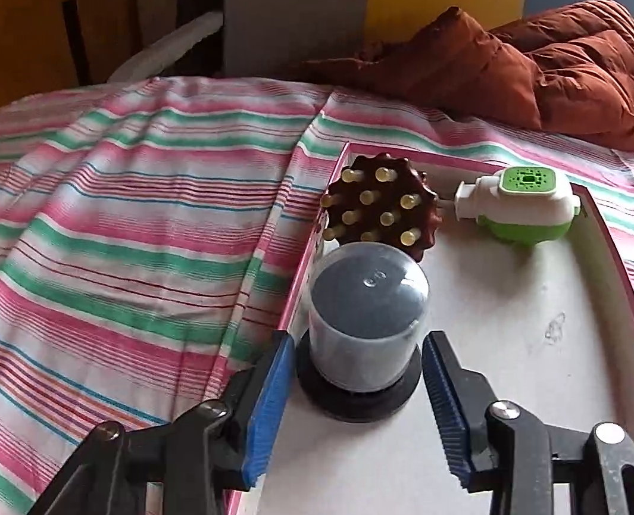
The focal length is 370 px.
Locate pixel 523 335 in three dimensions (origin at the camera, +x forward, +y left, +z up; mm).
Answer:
(173, -111, -44)

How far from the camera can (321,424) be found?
0.496ft

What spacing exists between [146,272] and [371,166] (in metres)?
0.15

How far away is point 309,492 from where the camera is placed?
13.1 cm

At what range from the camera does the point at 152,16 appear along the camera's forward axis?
3.405 feet

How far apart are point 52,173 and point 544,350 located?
0.44m

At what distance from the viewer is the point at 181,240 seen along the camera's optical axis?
0.23 meters

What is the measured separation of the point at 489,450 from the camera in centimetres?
6.4

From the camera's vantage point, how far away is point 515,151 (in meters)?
0.30

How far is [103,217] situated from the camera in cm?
25.4

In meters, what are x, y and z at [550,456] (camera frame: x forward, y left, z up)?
(0.054, -0.045, -0.041)

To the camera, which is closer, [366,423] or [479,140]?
[366,423]

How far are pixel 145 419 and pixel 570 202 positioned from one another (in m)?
0.26

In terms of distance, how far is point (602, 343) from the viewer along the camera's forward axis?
0.16 meters

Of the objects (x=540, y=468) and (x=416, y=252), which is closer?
(x=540, y=468)

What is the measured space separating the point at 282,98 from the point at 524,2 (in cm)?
73.3

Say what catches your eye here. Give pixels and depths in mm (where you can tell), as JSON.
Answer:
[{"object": "clear-domed black container", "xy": [366, 320]}, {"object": "brown studded massager", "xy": [381, 207], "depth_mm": 180}, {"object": "brown quilt", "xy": [545, 76], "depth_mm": 331}, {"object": "pink-rimmed white tray", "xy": [524, 361], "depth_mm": 163}]

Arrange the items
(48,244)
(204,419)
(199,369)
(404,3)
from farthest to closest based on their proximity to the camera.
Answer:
(404,3) > (48,244) > (199,369) > (204,419)
